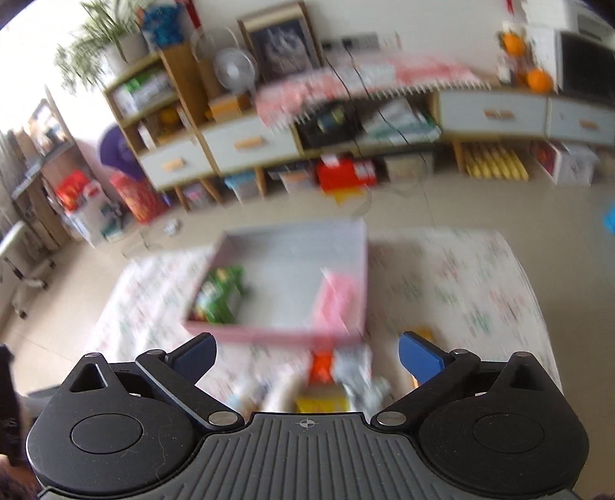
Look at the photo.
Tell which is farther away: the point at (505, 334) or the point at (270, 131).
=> the point at (270, 131)
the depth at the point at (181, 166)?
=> 113.2 centimeters
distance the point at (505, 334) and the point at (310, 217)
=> 87.2 centimeters
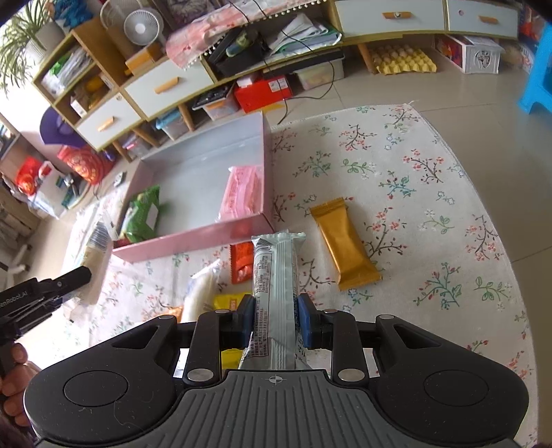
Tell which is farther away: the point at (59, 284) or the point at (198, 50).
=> the point at (198, 50)
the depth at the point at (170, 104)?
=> 94.6 centimeters
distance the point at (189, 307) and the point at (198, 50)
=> 94.3 centimeters
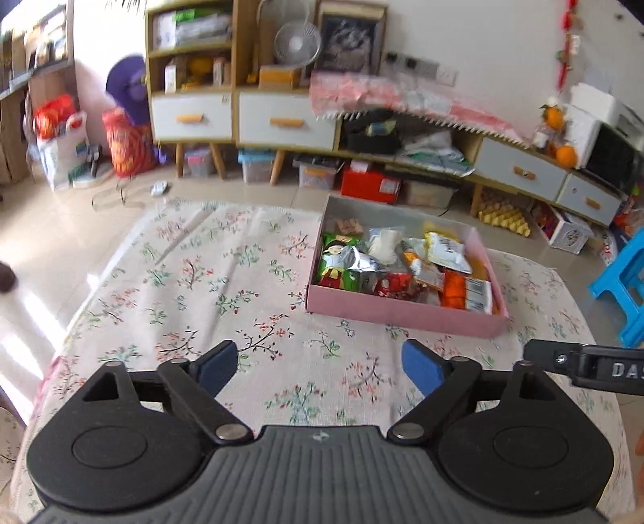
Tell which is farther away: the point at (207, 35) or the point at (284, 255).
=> the point at (207, 35)
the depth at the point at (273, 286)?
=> 35.9 centimeters
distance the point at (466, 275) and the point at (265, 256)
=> 27.0 centimeters
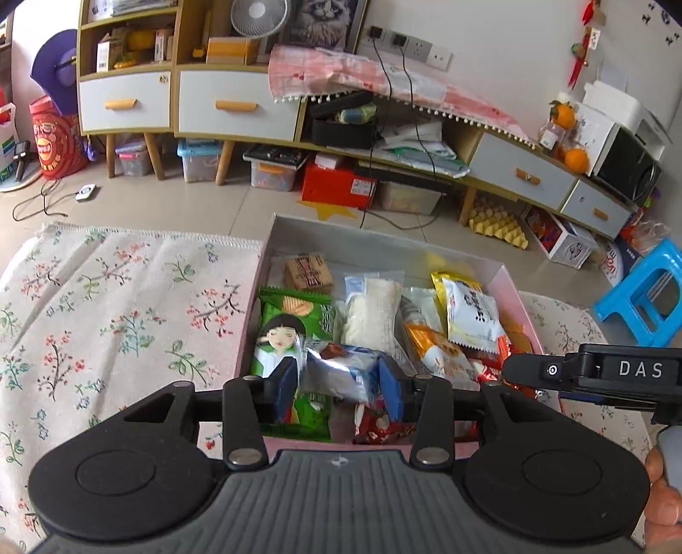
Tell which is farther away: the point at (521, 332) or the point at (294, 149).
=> the point at (294, 149)
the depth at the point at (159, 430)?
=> 6.3 centimeters
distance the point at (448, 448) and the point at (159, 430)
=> 6.8 centimeters
